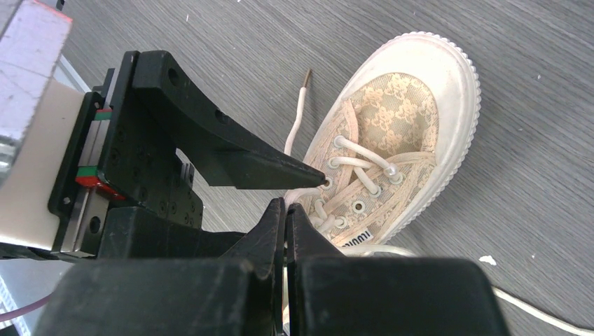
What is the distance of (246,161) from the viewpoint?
165mm

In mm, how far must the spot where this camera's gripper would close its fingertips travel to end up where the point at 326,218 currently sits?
65

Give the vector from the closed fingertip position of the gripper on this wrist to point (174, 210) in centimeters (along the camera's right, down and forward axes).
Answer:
(-5.7, 0.2, 0.5)

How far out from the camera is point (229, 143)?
15.2 centimetres

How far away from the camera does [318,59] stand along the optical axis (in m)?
0.265

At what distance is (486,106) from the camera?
0.698 feet

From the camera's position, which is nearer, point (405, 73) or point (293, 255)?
point (293, 255)

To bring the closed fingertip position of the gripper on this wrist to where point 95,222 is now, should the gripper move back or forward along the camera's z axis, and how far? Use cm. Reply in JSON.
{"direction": "back", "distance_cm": 4.3}

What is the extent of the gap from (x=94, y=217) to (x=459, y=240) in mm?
233

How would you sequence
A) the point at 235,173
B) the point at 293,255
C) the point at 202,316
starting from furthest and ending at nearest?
the point at 235,173 > the point at 293,255 > the point at 202,316

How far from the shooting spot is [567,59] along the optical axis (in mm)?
191

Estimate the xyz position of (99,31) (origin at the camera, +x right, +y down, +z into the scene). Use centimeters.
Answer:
(-25.6, -18.7, 39.7)

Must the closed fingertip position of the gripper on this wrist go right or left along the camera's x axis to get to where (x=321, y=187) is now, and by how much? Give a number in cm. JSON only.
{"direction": "right", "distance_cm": 2.3}

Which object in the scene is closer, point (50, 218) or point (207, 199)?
point (50, 218)

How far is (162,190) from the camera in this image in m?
0.142

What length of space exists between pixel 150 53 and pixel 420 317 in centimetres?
13.4

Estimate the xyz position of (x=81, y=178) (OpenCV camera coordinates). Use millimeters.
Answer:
(-73, 2, 103)

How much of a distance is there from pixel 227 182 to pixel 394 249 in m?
0.149

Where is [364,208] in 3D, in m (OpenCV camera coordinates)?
(0.048, 0.025, 0.205)

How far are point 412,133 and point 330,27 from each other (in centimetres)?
12.2

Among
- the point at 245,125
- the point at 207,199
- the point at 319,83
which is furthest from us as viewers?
the point at 207,199

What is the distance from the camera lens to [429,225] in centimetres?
23.6

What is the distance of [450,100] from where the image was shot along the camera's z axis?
17.9 centimetres

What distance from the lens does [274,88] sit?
0.288 meters

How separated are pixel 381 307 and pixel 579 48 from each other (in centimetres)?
24.7

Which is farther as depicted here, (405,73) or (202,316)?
(405,73)

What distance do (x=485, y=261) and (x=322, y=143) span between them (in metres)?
0.148
